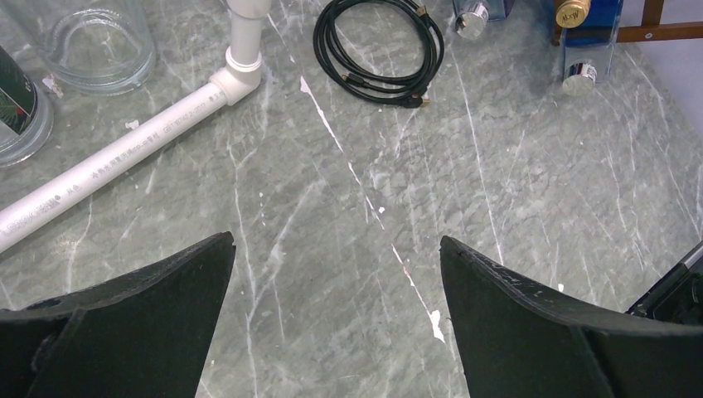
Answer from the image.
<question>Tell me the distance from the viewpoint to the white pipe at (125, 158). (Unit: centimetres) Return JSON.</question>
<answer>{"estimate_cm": 30.7}</answer>
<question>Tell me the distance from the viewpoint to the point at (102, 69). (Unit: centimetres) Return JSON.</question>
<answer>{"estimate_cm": 32.6}</answer>
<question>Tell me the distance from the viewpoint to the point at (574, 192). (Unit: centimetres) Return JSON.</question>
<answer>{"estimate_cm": 48.0}</answer>
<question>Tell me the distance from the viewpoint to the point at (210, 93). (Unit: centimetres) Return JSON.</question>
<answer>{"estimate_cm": 34.1}</answer>
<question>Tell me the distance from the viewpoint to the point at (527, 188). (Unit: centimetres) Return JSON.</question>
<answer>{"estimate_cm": 45.8}</answer>
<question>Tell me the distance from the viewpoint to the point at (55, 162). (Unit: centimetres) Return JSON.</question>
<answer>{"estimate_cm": 31.3}</answer>
